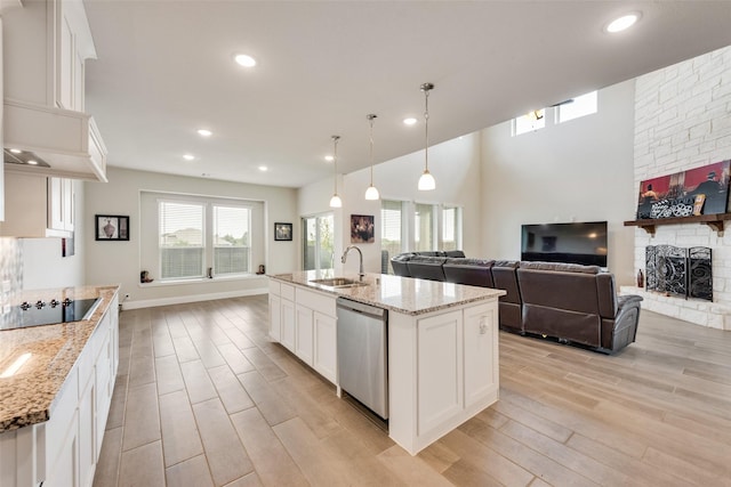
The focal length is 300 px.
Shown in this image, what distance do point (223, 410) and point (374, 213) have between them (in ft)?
15.6

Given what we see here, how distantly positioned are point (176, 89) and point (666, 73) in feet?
25.0

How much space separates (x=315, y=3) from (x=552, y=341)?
4176mm

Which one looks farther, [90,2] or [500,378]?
[500,378]

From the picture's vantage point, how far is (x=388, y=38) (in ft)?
6.59

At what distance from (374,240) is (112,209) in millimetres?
4903

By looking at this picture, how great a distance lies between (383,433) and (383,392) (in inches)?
11.3

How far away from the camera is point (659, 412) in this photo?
7.30 ft

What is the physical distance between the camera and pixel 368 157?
4965mm

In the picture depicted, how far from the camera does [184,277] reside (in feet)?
21.0

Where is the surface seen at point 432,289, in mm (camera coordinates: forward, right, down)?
(2531, 559, 382)

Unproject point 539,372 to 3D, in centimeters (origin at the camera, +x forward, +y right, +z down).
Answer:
(291, 167, 124)

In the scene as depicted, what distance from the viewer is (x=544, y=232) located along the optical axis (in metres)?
7.34

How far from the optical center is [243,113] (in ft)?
10.5

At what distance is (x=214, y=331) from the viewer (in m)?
4.29

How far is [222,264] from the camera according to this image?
684cm

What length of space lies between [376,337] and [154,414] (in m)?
1.81

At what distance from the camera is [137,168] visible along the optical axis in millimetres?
5582

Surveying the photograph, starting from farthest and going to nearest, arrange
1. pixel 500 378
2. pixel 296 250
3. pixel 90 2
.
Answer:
pixel 296 250 → pixel 500 378 → pixel 90 2

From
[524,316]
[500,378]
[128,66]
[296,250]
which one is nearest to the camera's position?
[128,66]

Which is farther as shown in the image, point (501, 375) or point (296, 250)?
point (296, 250)

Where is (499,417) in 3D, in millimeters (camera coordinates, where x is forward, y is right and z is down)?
(2209, 980, 1276)

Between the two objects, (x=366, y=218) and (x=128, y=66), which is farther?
(x=366, y=218)
